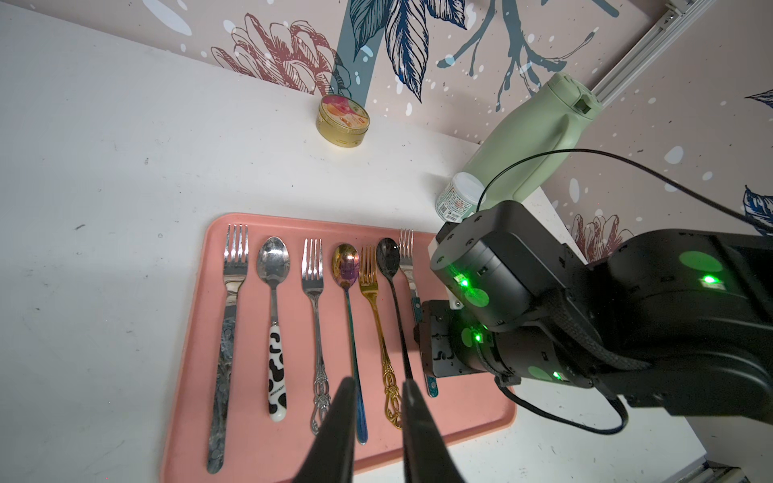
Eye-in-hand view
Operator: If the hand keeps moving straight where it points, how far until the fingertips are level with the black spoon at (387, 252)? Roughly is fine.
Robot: 278 millimetres
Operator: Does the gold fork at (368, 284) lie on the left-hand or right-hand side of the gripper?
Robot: left
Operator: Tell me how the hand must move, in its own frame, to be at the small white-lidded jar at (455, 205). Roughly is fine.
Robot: right 133 millimetres, down 87 millimetres, forward 398 millimetres
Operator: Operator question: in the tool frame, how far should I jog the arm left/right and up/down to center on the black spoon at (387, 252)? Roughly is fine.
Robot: right 9 millimetres, down 109 millimetres
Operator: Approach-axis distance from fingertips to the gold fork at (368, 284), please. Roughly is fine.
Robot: 240 millimetres
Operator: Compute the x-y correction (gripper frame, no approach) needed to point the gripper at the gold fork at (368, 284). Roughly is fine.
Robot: left 17 millimetres, down 135 millimetres
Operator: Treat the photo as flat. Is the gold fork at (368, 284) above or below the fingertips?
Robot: above
